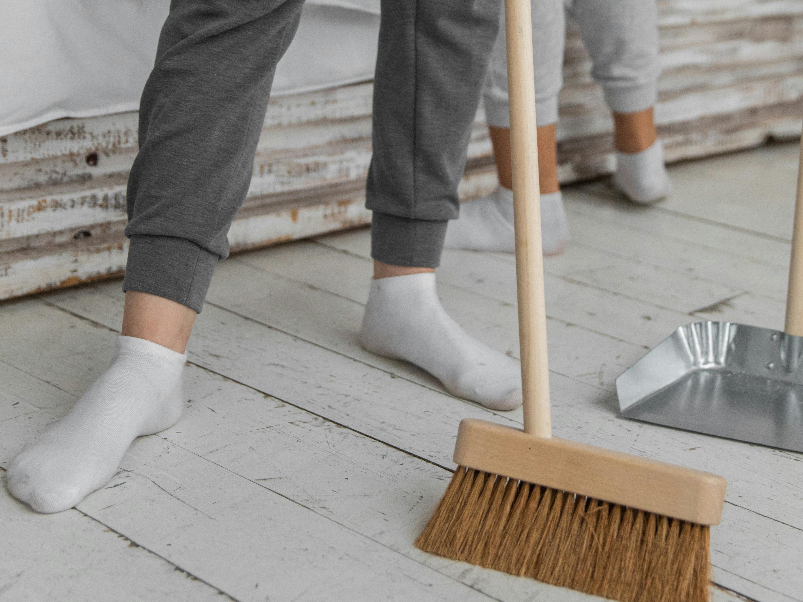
Question: Depth estimate for the wooden broom handle located at (517, 56), please. Report lengths in cm.
Answer: Approx. 194 cm.

Question: How long is it, the sweatpants cuff located at (170, 269), in cm?
Answer: Approx. 9 cm.

